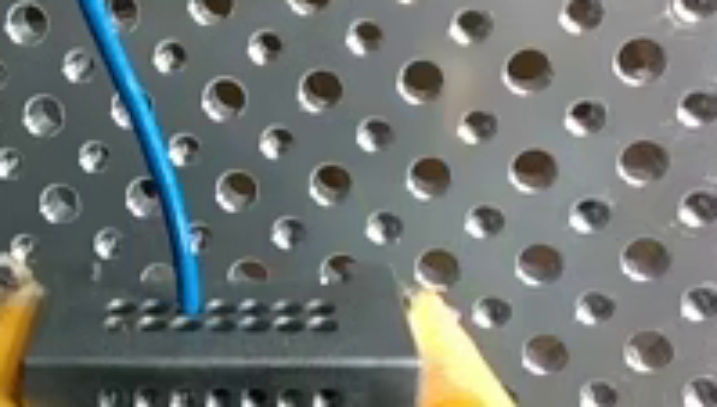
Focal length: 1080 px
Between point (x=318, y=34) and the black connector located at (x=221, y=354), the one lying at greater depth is point (x=318, y=34).
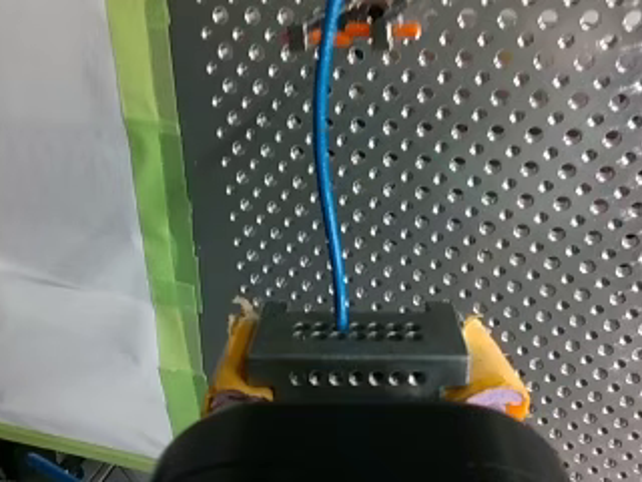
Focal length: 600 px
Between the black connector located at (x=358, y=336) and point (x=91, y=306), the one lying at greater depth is point (x=91, y=306).
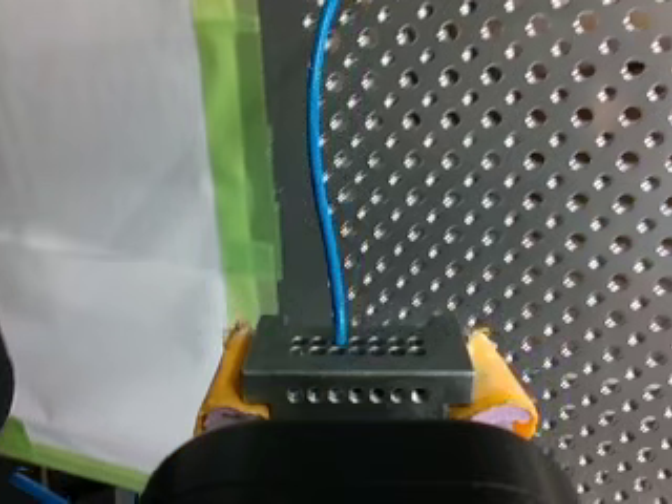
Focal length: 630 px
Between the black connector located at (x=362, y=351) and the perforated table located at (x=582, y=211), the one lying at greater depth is the perforated table.
